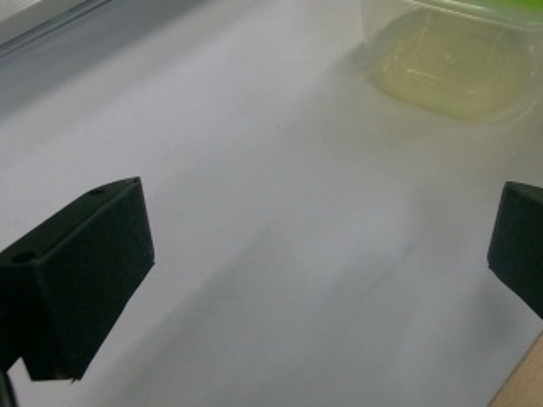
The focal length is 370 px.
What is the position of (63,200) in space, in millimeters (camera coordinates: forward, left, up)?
(148, 81, 1)

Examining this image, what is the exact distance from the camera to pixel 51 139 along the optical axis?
0.164 m

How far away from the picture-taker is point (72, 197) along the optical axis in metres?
0.148

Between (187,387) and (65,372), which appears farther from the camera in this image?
(187,387)

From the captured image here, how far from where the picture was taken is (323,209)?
135 mm

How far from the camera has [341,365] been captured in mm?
109

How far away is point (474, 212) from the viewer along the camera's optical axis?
129 millimetres

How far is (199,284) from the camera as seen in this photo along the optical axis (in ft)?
0.414

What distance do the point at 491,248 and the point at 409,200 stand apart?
1.76 inches

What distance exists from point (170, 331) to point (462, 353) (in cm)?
9.1

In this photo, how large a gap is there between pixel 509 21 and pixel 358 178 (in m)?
0.121

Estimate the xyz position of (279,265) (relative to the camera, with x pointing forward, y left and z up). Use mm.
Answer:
(126, -3, -21)

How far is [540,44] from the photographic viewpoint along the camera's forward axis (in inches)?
6.46

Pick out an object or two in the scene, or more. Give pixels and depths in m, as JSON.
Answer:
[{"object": "container", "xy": [453, 77], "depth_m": 0.159}]

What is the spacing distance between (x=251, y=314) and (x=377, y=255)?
47 mm

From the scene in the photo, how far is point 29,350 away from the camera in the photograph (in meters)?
0.065

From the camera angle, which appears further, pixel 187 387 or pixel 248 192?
pixel 248 192
